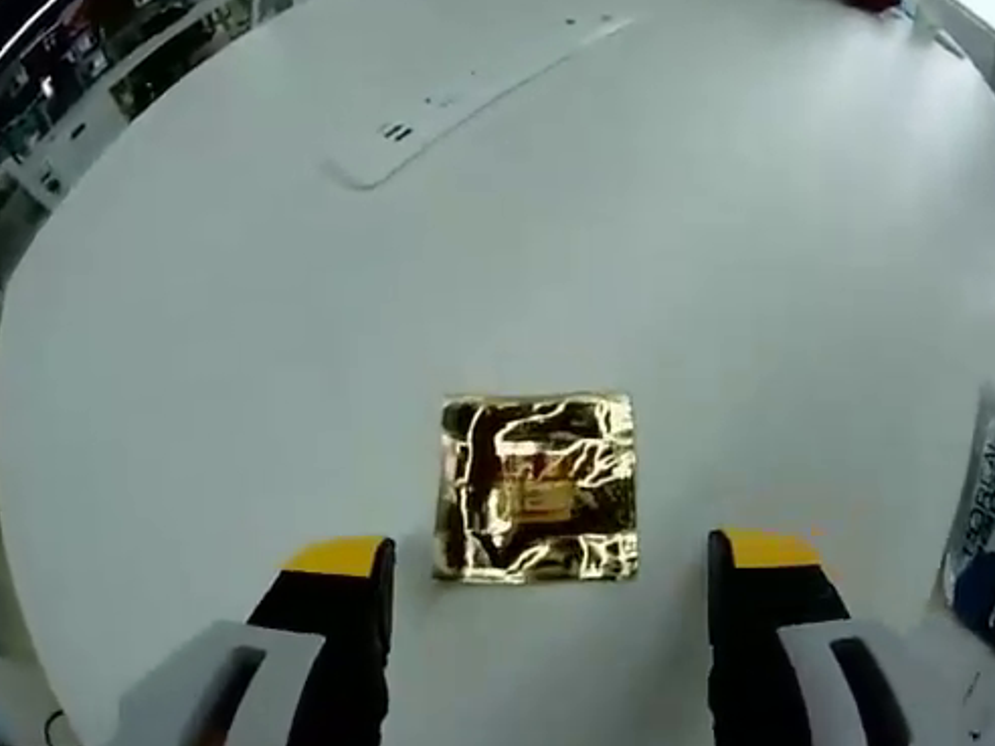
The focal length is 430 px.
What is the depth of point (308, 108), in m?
0.259
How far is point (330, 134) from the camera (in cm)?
23.5
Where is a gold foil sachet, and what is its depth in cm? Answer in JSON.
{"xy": [538, 486], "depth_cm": 13.1}
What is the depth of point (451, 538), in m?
0.125
